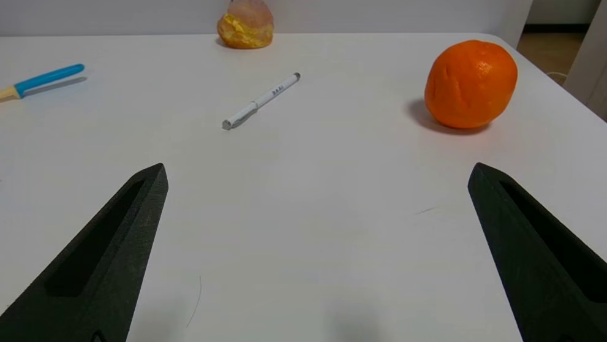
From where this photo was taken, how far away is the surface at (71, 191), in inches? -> The camera is 11.5 inches from the surface at (71, 191).
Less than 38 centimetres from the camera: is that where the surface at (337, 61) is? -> no
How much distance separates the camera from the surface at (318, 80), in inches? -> It's roughly 18.3 inches from the lens.
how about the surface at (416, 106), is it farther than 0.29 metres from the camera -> yes
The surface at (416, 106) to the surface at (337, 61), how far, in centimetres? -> Roughly 13.9 centimetres in a straight line.
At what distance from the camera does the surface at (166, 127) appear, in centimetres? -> Roughly 37.0 centimetres.
